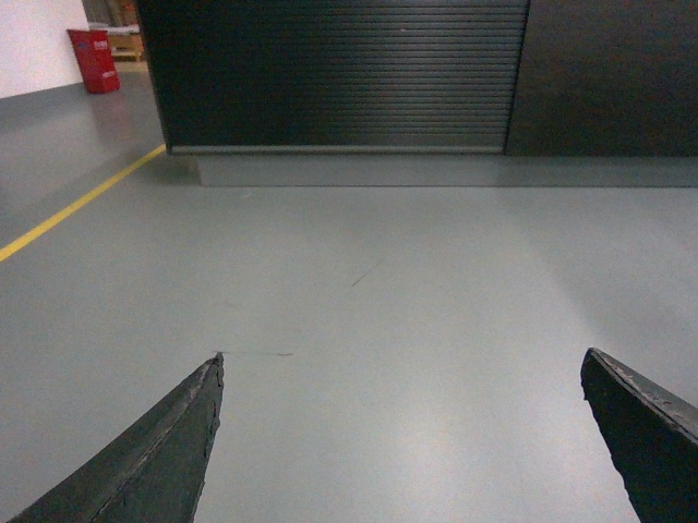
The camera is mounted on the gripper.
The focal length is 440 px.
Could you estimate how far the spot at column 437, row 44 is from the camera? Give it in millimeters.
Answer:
1511 millimeters
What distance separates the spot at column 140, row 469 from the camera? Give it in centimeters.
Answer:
7.2 centimeters
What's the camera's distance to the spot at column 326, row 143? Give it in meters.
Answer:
1.693 meters
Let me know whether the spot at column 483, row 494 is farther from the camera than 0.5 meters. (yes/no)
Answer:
Yes
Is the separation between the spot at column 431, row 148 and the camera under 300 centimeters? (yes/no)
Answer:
Yes
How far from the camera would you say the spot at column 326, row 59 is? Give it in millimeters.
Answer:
1544 millimeters
